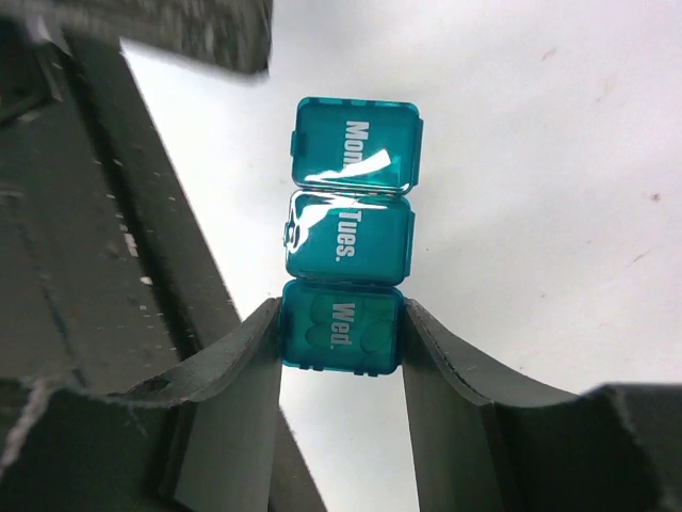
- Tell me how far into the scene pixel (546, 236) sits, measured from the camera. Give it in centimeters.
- approx. 24.1 cm
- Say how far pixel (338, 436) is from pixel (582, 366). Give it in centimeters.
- approx. 14.4 cm
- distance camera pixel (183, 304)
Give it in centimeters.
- approx. 25.2 cm
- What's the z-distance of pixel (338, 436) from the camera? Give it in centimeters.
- approx. 23.9 cm
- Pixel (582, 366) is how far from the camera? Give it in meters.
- approx. 0.232 m
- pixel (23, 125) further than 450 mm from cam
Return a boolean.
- false
